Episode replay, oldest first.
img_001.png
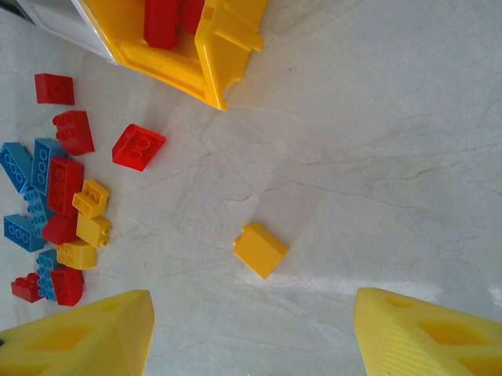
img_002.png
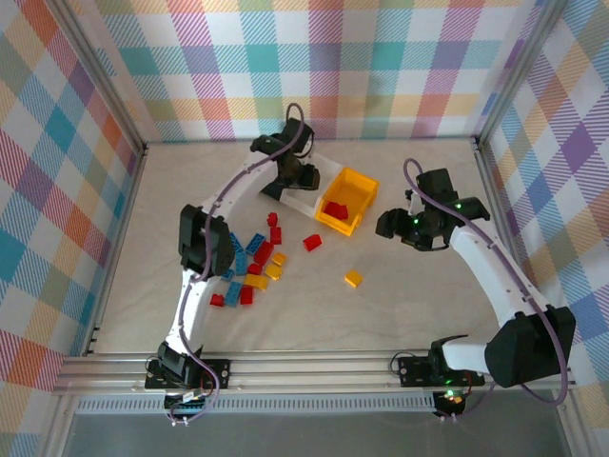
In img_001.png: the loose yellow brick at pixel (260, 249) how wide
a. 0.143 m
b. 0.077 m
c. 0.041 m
c. 0.041 m
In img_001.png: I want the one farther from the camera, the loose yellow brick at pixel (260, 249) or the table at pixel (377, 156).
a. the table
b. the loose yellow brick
b. the loose yellow brick
